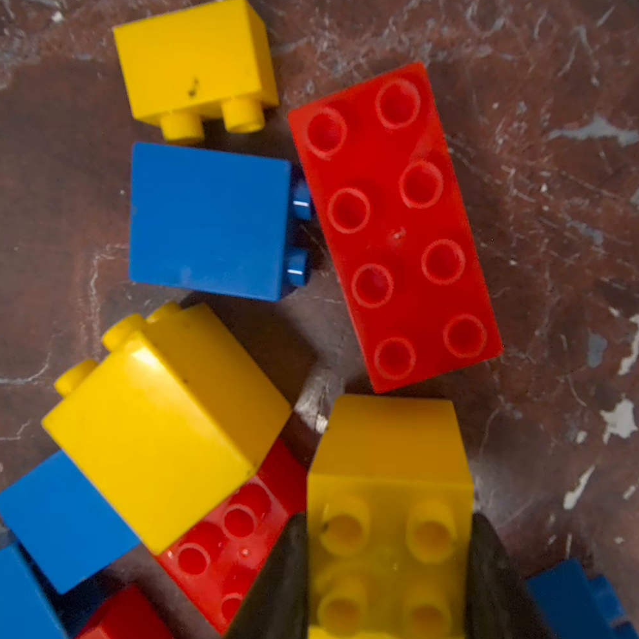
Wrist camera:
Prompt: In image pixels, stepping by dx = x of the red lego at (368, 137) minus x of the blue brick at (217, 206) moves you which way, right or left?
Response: right

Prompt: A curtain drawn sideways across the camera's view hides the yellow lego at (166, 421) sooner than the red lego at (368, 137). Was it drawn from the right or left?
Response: left

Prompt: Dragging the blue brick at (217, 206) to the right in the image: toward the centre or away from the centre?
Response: toward the centre

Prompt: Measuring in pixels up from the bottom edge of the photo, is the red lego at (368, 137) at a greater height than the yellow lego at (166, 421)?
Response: yes

